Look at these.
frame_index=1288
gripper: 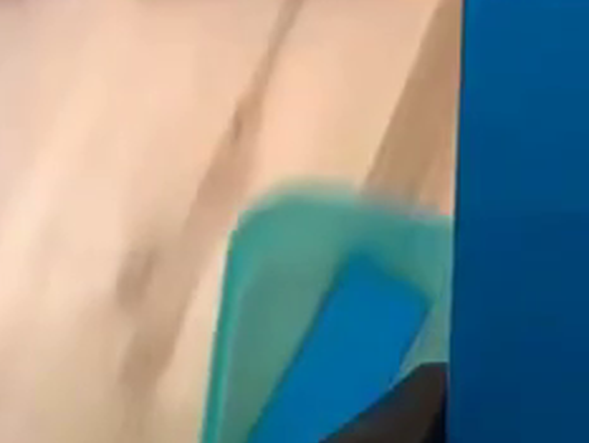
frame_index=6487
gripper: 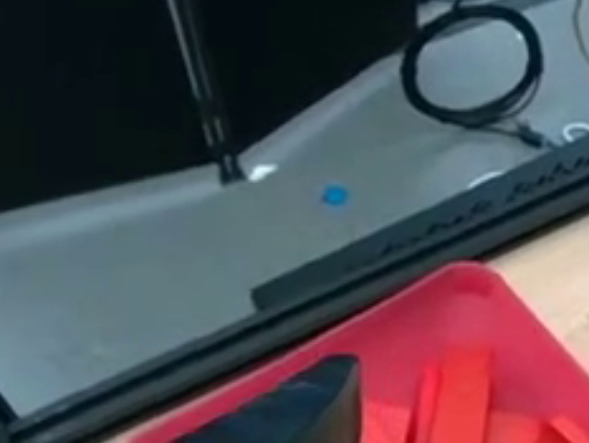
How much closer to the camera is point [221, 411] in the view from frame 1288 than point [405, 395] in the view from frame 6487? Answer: 12.1cm
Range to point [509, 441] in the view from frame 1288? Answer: approx. 8.1cm
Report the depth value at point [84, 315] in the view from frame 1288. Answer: approx. 26.4cm
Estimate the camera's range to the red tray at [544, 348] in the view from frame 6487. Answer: approx. 34.6cm
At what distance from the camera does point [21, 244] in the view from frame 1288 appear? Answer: approx. 26.4cm
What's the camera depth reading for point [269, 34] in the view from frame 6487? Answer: approx. 156.3cm
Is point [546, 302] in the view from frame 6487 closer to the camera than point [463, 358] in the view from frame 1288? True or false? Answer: false
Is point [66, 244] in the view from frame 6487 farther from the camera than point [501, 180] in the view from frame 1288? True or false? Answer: true
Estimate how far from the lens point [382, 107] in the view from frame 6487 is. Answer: approx. 177.4cm
